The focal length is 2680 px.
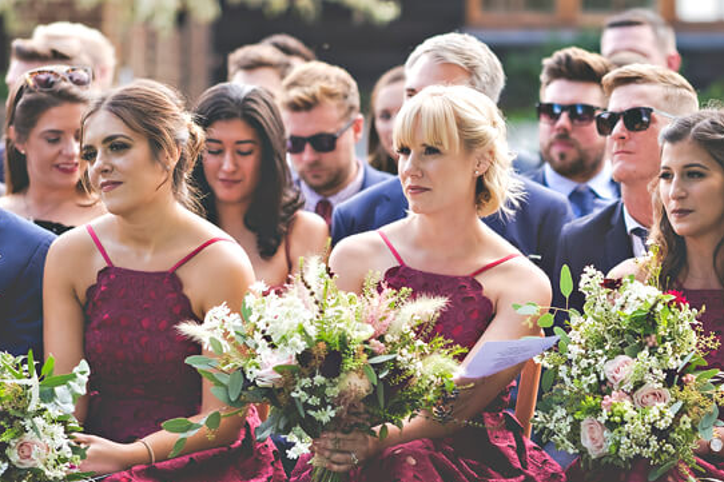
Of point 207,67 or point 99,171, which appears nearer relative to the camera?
point 99,171

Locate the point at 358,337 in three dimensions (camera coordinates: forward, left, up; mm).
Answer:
(6865, 9, -246)

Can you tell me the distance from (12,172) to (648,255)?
10.8 ft

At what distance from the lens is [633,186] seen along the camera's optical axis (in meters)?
9.90

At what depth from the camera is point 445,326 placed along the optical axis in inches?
317

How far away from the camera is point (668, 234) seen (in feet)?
27.9

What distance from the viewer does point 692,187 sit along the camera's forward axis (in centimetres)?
822

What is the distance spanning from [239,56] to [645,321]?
22.1 feet

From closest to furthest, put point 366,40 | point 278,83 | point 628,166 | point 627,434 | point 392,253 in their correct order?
point 627,434 → point 392,253 → point 628,166 → point 278,83 → point 366,40

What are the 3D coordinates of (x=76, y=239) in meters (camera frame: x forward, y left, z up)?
(8.30, 0.88, 0.00)

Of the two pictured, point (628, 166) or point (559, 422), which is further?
point (628, 166)

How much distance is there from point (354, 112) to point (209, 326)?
4509 millimetres

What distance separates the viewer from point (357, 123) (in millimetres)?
11775

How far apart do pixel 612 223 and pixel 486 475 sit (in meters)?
2.12

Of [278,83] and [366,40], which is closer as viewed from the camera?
[278,83]

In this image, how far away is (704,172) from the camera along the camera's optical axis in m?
8.24

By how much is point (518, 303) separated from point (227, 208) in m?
2.34

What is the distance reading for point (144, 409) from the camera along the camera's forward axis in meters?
8.01

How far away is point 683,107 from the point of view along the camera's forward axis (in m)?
9.95

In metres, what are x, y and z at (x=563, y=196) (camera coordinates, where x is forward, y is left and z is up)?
(10.40, -0.78, 0.17)

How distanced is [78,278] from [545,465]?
5.02ft

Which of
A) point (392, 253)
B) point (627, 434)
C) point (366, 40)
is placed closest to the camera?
point (627, 434)

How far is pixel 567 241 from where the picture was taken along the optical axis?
31.6 ft
